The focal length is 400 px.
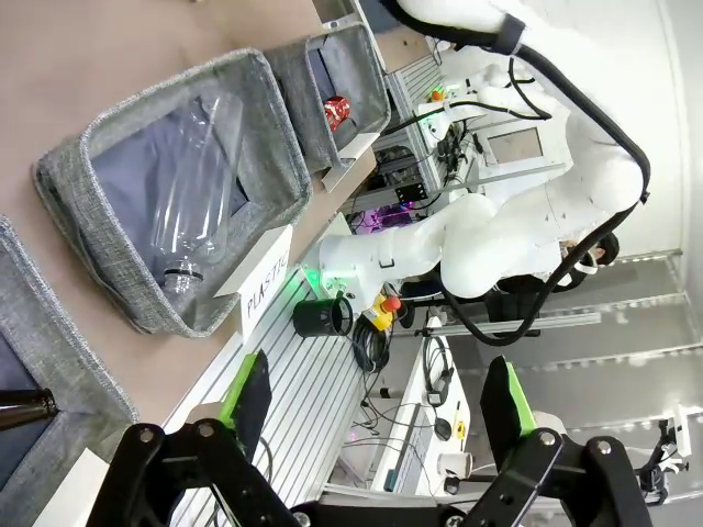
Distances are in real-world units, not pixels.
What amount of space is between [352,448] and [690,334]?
255.1 cm

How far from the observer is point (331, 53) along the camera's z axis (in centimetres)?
67.2

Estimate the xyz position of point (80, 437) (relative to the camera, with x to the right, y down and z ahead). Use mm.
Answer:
(-276, 152, 304)

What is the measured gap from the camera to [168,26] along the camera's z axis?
385mm

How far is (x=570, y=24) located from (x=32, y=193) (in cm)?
306.6

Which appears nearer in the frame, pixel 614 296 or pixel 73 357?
pixel 73 357

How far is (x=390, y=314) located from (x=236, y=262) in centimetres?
61.2

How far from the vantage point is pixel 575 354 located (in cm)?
230.9

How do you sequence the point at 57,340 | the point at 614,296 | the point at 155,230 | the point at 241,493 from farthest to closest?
the point at 614,296, the point at 155,230, the point at 57,340, the point at 241,493

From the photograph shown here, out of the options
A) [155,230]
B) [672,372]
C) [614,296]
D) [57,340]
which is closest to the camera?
[57,340]

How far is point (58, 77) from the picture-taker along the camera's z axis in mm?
268

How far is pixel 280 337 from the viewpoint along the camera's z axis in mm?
780

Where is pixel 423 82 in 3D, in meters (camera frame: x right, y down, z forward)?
(0.291, -0.917, 1.634)

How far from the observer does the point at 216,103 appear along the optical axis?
45.9 cm

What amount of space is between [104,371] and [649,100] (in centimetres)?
336.1

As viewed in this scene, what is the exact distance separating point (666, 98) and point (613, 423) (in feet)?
7.784

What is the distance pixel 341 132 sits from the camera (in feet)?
2.355

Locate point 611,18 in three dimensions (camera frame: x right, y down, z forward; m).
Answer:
(1.770, -1.872, 1.920)

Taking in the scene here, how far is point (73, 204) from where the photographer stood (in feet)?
0.895

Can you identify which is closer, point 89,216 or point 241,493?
point 241,493

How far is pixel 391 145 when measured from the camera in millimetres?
1572

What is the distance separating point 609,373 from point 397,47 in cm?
217.7

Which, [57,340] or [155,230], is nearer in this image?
[57,340]
